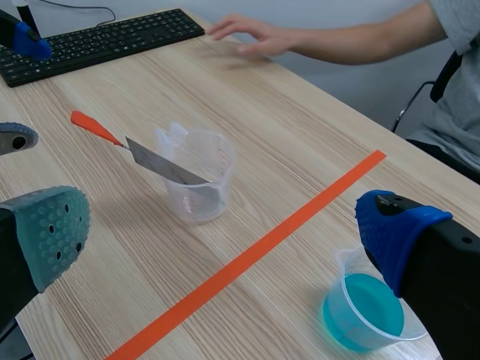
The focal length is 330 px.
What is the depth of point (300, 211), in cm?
45.4
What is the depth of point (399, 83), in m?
0.982
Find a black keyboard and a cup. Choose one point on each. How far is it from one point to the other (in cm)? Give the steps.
Black keyboard: pixel (92, 46), depth ≈ 64.7 cm
Cup: pixel (204, 153), depth ≈ 42.9 cm
Gap in the image plane ≈ 35.1 cm
Depth gap = 64.7 - 42.9 = 21.8 cm
Total distance = √(gap in the image plane² + depth gap²) = √(35.1² + 21.8²) = 41.3 cm
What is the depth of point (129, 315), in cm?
34.4
